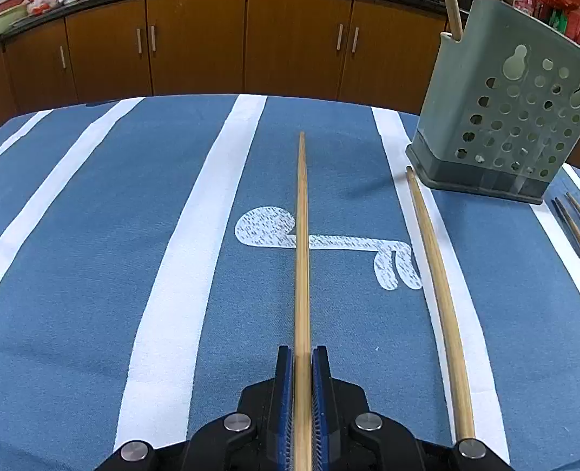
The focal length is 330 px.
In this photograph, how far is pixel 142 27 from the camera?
102.7 cm

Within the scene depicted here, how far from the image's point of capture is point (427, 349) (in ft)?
0.442

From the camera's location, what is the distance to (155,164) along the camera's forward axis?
22.4 cm

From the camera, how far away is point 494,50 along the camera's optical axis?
0.149 metres

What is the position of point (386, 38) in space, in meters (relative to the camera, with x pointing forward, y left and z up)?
(1.107, -0.362, 0.785)

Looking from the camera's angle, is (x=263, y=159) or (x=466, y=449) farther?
(x=263, y=159)

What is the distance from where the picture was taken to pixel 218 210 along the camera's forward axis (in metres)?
0.191

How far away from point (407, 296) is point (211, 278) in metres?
0.096

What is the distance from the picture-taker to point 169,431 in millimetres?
102

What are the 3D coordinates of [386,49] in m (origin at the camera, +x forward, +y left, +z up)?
(1.140, -0.369, 0.749)

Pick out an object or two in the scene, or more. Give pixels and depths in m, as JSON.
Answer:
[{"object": "blue striped cloth", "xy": [59, 274], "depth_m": 0.148}, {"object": "chopstick", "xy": [301, 269], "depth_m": 0.158}]

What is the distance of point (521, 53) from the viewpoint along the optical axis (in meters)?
0.146

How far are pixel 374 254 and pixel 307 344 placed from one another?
0.069 m

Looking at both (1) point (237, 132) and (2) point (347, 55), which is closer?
(1) point (237, 132)

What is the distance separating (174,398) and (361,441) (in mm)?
78

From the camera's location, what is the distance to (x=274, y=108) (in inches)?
11.74

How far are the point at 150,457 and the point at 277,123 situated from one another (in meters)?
0.264

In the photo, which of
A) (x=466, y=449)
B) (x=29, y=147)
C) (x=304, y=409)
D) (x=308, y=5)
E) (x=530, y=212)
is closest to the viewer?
(x=466, y=449)
